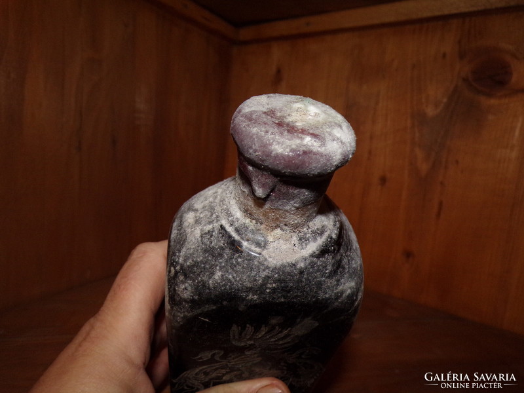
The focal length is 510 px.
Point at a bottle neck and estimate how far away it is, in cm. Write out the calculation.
Pixel: (278, 196)
Edge pixels: (238, 188), (320, 204)
Apparent span = √((320 − 238)² + (204 − 188)²) = 84 px
Actual span ≈ 2.9 cm
Depth = focal length × actual span / apparent span = 510 × 2.9 / 84 = 17.6 cm
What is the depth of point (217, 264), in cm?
18.1
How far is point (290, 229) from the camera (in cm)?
18.4
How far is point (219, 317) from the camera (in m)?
0.186
